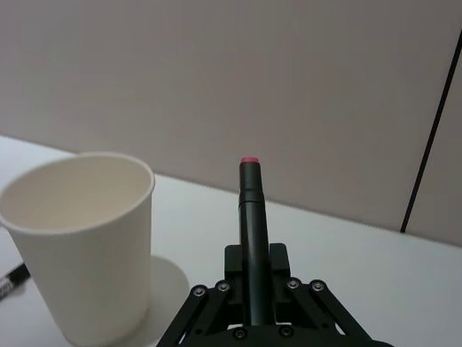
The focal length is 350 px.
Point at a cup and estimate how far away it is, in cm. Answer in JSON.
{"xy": [74, 214], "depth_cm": 25.8}
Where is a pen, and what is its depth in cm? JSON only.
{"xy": [19, 275], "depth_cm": 28.5}
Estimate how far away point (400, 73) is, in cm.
29.3
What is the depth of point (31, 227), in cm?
22.5
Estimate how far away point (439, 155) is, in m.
0.31
